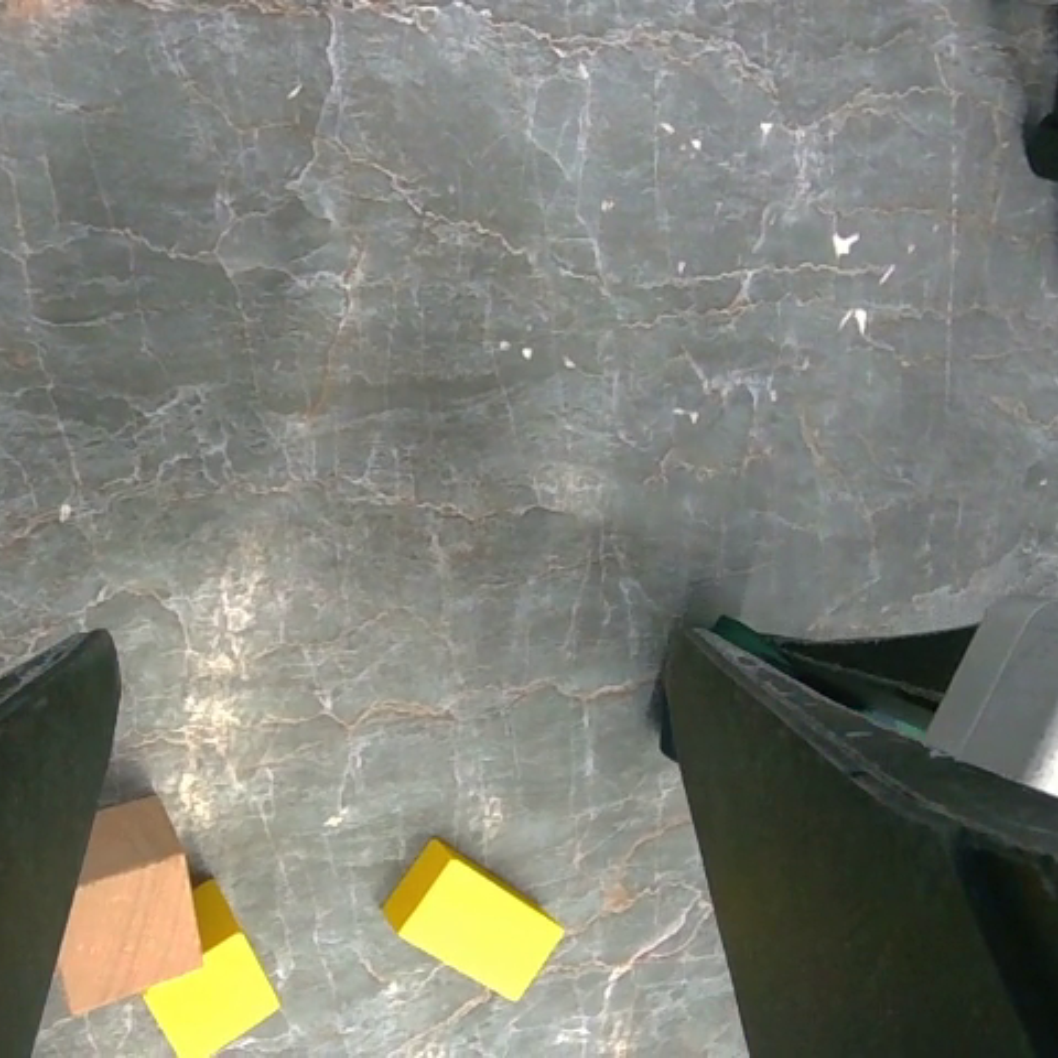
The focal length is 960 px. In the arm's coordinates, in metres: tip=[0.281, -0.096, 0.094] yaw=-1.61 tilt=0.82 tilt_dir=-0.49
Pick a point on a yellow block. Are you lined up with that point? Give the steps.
Yellow block: at (461, 915)
Spot straight below the gripper: (239, 557)
Offset right in the picture ≈ 0.056 m
Offset up in the picture ≈ -0.102 m
Picture right, in the arm's axes = (cos(yaw), sin(yaw)) = (cos(-1.61), sin(-1.61)) = (-0.039, -0.999)
Picture up, in the arm's axes = (-sin(yaw), cos(yaw)) = (0.999, -0.039)
Move = offset right × picture right + offset up × picture up = 0.056 × (-0.039, -0.999) + (-0.102) × (0.999, -0.039) = (-0.104, -0.052) m
Target = tip + move = (0.281, -0.096) + (-0.104, -0.052) = (0.177, -0.148) m
Length of the move = √((-0.104)² + (-0.052)²) = 0.116 m
Lined up (within 0.02 m)? 0.116 ≥ 0.02, so no
